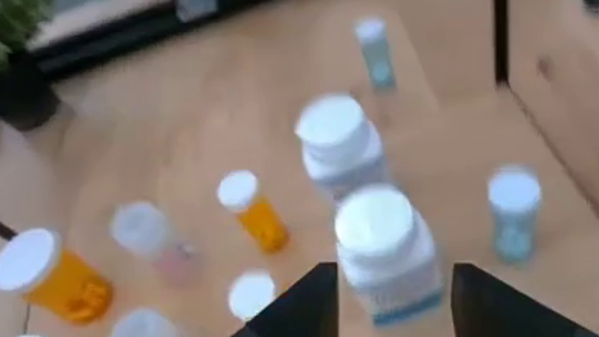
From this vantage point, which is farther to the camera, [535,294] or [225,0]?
[225,0]

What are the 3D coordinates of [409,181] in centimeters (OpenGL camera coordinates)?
(7.8, -0.9, -34.6)

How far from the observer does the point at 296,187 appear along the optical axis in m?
0.379

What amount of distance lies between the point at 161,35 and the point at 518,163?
50.5 cm

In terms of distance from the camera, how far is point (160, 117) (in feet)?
1.887

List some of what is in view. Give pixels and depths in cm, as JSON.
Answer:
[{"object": "white bottles", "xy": [382, 250], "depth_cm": 22.4}]

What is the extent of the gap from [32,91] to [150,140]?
0.579 feet

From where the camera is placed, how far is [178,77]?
2.011ft

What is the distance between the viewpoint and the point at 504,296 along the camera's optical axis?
0.269 feet

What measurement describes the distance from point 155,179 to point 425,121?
0.277 m

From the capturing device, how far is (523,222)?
0.806 ft

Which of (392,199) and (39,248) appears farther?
(39,248)

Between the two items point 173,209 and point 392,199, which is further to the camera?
point 173,209

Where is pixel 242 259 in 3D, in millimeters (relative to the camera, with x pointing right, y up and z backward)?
(-39, -65, -353)

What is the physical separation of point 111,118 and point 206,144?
0.155m

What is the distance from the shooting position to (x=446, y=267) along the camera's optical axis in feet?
0.968

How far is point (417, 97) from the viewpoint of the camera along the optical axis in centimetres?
46.2

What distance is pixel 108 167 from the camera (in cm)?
54.8
